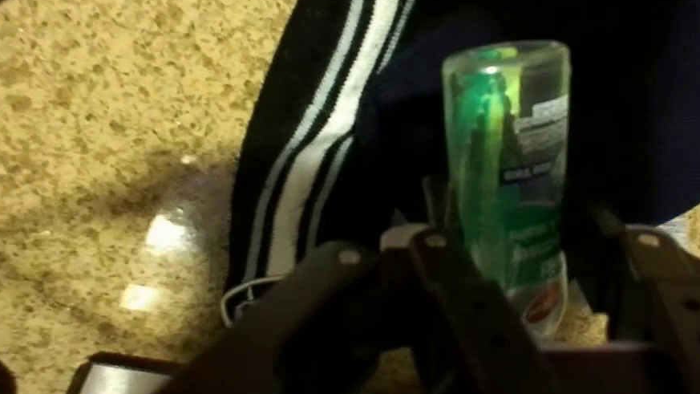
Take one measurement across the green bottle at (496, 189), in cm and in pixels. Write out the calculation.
Actual size ≈ 3.1 cm
Opposite edges: (448, 189), (563, 189)
Size in pixels = 563 - 448 = 115 px
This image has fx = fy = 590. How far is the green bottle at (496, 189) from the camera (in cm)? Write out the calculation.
Depth = focal length × actual size / size in pixels = 590 × 3.1 / 115 = 15.9 cm
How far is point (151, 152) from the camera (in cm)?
29.5
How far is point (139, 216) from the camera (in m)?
0.305
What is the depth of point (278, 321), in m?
0.099
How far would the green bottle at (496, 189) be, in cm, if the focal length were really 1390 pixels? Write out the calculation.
Depth = focal length × actual size / size in pixels = 1390 × 3.1 / 115 = 37.5 cm
